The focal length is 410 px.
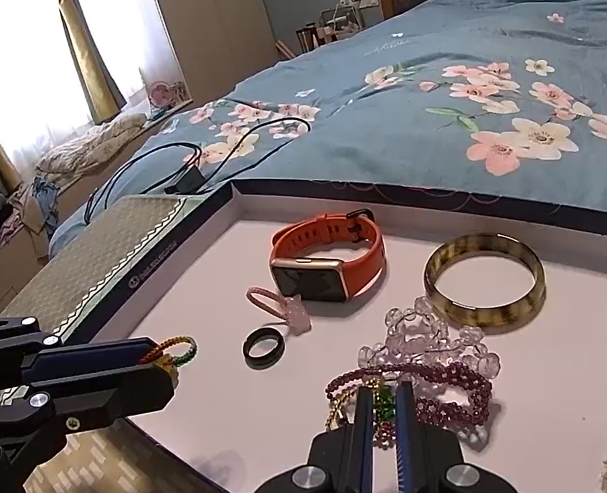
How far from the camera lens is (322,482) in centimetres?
7.3

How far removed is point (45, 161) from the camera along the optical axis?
6.325ft

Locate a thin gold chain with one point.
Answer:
(340, 408)

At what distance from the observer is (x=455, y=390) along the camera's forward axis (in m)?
0.140

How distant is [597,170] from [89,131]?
2487 mm

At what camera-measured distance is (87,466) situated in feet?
0.599

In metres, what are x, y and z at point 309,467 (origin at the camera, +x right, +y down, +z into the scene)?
(0.000, 0.047, 0.079)

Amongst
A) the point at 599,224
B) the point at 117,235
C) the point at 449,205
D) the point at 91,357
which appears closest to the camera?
the point at 91,357

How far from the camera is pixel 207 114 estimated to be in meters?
1.068

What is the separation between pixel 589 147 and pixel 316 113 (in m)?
0.587

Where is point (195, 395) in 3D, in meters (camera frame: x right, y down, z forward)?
(-0.059, 0.075, 0.199)

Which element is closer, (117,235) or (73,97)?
(117,235)

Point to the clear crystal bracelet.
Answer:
(425,337)

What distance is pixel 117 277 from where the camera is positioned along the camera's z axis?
0.328 metres

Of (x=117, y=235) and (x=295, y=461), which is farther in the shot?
(x=117, y=235)

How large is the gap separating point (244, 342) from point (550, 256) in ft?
0.560

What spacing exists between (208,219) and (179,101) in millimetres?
2407

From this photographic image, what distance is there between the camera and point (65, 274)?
1.264 ft

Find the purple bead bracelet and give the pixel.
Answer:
(432, 393)

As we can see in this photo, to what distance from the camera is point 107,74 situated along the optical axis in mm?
2162
